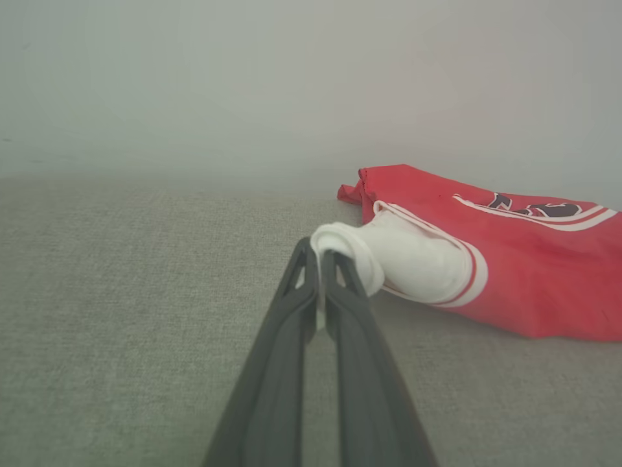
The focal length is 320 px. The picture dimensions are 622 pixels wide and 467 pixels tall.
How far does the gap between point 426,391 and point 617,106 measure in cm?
43.8

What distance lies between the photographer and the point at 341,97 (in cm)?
34.7

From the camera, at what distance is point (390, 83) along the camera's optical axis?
337 mm

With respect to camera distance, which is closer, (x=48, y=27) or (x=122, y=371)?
(x=122, y=371)

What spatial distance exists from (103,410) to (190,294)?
0.225 ft

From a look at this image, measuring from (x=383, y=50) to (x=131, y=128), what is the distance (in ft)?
0.965

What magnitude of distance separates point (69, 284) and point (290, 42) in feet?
0.911

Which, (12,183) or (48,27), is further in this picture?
(48,27)

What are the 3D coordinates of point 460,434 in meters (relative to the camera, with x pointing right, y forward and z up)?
(0.075, 0.154, -0.101)

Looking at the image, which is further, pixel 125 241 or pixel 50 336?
pixel 125 241

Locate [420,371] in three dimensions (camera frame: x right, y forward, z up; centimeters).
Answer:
(6.1, 17.6, -7.7)

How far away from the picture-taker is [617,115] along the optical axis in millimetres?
358

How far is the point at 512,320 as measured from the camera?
0.625ft

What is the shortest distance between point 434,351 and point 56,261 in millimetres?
236

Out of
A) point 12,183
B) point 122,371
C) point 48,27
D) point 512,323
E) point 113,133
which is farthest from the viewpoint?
point 113,133

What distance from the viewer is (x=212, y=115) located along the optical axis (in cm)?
36.1

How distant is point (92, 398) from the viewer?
0.148 metres

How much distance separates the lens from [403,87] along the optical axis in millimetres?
339

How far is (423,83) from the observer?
1.106ft

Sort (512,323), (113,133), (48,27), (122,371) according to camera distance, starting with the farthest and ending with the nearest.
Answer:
(113,133)
(48,27)
(512,323)
(122,371)

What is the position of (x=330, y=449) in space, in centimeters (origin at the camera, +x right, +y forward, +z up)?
(0.9, 14.3, -9.7)

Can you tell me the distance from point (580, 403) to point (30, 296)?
31.9 centimetres

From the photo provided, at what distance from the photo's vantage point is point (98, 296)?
18.6cm
